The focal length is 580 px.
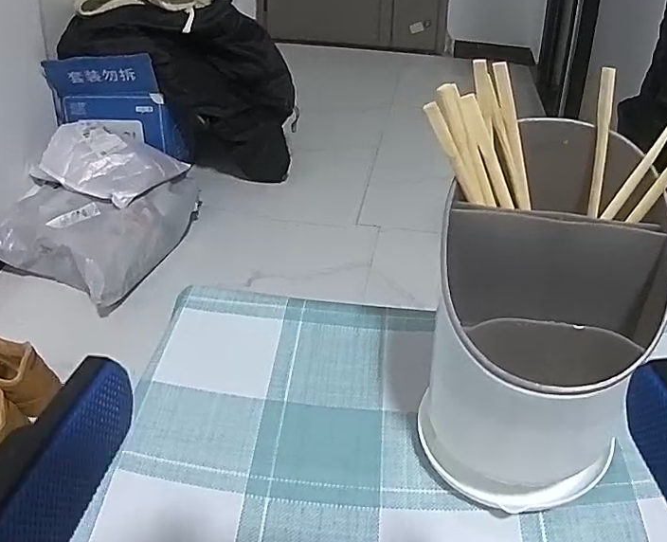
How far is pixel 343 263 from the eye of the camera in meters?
1.181

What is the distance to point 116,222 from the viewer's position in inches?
41.67

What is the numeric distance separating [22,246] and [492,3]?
2065 mm

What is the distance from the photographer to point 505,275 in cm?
26.7

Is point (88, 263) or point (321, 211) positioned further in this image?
point (321, 211)

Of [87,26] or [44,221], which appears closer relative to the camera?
[44,221]

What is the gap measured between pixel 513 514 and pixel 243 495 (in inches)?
5.68

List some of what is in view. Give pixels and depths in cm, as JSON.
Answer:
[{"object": "table", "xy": [283, 505], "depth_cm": 29.3}, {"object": "nearby holder", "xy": [544, 363], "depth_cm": 23.8}]

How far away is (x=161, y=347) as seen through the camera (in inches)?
15.08

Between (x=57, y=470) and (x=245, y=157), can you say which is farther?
(x=245, y=157)

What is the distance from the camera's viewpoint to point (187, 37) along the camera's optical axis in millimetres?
1188

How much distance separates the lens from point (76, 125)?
1196 millimetres

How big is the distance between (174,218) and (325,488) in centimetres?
95.8

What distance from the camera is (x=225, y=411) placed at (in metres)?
0.343

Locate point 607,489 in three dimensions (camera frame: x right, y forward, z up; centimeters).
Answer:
(15.3, 29.2, -12.9)

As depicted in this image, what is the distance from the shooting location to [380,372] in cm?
37.5

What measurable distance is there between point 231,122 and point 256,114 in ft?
0.224

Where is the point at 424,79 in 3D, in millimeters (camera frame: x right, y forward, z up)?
(346, 2127, 729)
